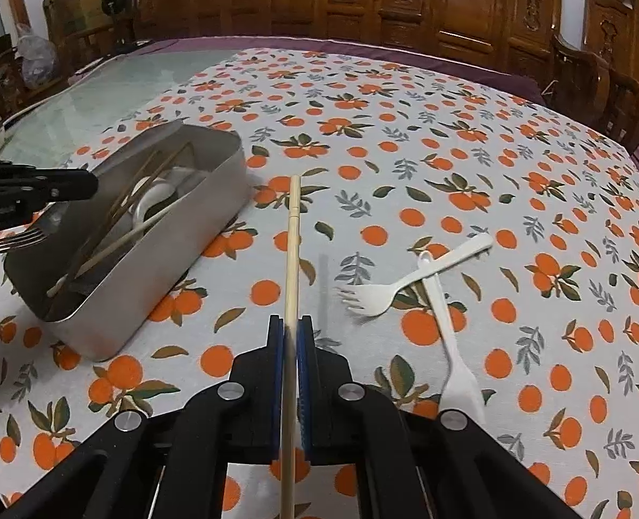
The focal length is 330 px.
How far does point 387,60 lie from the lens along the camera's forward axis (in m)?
0.890

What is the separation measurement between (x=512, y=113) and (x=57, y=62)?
2.069 m

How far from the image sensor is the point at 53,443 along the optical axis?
0.448 ft

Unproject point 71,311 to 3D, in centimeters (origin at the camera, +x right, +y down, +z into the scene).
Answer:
(-19.2, 4.3, 20.2)

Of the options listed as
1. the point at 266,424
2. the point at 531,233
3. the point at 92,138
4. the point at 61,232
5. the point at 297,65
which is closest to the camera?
the point at 266,424

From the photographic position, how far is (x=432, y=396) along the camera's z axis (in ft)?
0.569

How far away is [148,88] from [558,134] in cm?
74.7

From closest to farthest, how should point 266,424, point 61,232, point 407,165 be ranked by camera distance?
1. point 266,424
2. point 61,232
3. point 407,165

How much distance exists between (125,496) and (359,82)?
54.8 cm

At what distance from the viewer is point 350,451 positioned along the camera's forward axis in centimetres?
6.9

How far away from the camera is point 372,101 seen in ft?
1.370

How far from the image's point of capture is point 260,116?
39.1 cm

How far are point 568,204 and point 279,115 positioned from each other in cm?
36.7

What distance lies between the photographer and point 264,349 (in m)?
0.097

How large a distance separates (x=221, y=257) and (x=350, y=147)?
18.6cm

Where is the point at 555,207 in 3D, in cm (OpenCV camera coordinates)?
(25.3, -5.1, 28.1)

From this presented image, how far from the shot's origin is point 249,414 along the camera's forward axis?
0.075m

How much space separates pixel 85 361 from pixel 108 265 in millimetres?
82

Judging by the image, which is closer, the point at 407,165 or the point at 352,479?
the point at 352,479

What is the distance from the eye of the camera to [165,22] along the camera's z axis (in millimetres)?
1314

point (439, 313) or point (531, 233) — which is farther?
point (531, 233)

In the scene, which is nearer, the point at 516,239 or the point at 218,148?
the point at 516,239

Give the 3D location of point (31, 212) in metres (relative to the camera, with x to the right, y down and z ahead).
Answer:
(-0.141, -0.022, 0.114)
